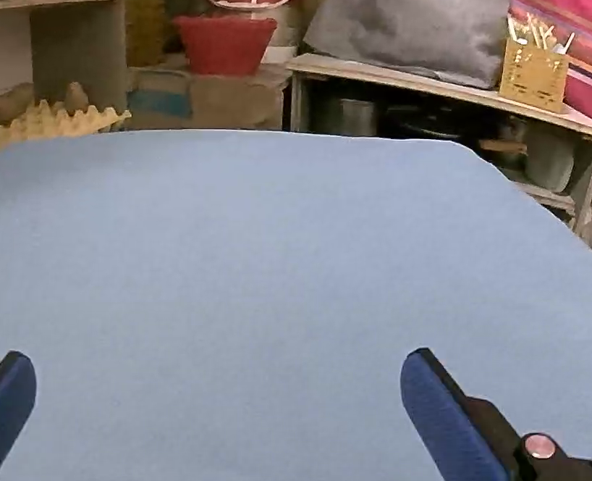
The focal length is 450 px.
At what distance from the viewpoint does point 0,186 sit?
1.416ft

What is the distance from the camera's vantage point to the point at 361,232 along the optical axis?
1.376 ft

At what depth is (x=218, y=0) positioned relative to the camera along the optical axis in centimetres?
103.0

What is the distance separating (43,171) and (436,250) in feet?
1.487

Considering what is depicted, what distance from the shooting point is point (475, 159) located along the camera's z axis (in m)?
0.652

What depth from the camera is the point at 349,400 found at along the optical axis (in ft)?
0.805

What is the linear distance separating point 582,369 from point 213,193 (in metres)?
0.383

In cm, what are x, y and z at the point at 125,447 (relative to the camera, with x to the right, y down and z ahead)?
(-8.2, 10.6, 19.6)

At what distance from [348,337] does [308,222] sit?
6.19 inches

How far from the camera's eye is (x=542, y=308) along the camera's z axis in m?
0.334

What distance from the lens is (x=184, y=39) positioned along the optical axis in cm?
89.8

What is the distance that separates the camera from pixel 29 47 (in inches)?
33.80

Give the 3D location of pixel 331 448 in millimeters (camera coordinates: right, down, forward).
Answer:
(22, 107, 215)

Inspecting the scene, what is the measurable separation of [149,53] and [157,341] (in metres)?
0.943

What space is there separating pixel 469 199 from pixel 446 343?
27.4 cm

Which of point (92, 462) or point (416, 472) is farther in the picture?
point (416, 472)

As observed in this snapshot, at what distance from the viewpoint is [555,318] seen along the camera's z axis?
32.4 cm

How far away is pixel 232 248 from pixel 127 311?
0.115 metres

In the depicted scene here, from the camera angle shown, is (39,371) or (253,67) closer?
(39,371)

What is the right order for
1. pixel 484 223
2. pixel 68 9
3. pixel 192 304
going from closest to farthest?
1. pixel 192 304
2. pixel 484 223
3. pixel 68 9

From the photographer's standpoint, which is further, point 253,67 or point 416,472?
point 253,67

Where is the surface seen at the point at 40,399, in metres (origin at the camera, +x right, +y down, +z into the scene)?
(-0.139, 0.092, 0.208)

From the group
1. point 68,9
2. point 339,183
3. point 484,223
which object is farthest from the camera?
point 68,9
